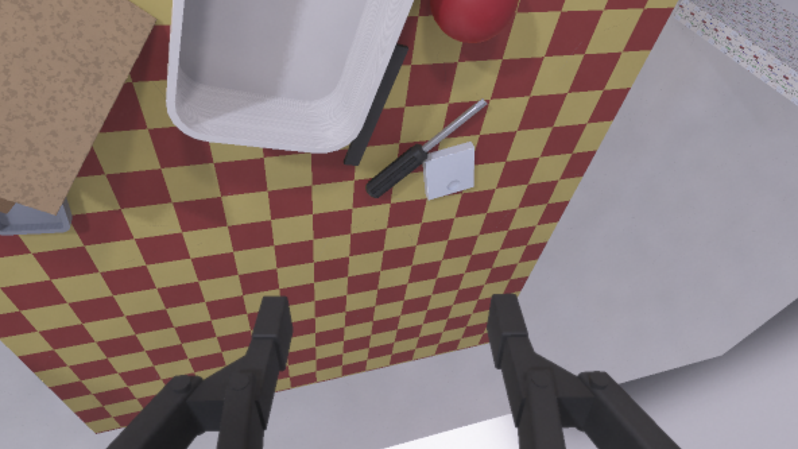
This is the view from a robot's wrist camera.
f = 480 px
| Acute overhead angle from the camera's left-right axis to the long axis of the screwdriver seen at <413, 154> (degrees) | 38 degrees |
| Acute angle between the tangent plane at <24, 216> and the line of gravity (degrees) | 89 degrees |
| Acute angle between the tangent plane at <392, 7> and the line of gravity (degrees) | 0 degrees |
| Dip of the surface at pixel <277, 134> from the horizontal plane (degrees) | 90 degrees |
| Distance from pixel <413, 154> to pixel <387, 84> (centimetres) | 9 cm |
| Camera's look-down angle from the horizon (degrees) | 37 degrees |
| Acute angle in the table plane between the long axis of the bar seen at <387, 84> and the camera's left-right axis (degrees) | 67 degrees |
